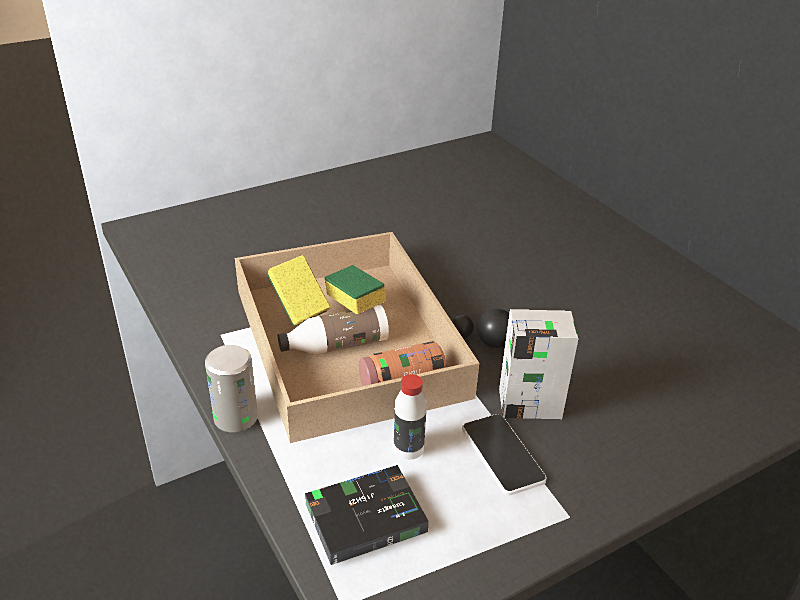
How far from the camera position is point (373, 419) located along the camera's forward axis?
1.215 meters

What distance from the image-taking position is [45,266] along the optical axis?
2.959 m

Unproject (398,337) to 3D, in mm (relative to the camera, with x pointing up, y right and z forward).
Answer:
(-65, -3, 1383)

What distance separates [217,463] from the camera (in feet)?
7.270

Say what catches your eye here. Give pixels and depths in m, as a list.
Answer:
- bottle (337, 331): 1.312 m
- jar (401, 363): 1.235 m

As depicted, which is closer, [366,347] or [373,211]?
[366,347]

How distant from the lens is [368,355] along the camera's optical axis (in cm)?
134.2

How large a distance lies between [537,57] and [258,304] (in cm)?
89.5

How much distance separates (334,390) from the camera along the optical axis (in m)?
1.272

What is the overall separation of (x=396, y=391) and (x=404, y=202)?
671 millimetres

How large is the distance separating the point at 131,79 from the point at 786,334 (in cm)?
130.3

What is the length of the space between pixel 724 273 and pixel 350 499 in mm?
897

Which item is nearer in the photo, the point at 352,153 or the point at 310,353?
the point at 310,353

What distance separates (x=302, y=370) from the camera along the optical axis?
1.308 metres

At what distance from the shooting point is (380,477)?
1.103 meters

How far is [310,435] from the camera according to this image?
3.896ft

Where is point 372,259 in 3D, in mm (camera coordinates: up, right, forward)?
(78, -53, 1538)
